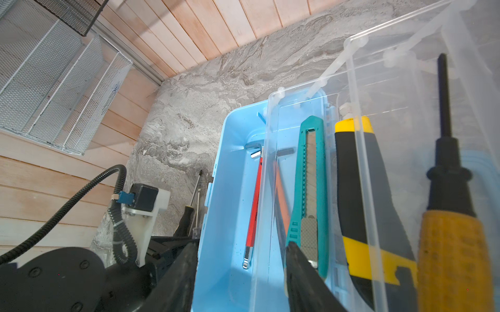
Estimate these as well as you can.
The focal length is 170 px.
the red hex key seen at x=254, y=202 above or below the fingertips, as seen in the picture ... above
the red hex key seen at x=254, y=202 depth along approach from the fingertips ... 147mm
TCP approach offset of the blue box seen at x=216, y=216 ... 123mm
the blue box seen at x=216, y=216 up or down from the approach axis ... down
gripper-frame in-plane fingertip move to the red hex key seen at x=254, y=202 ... right: 28mm, down: 97mm
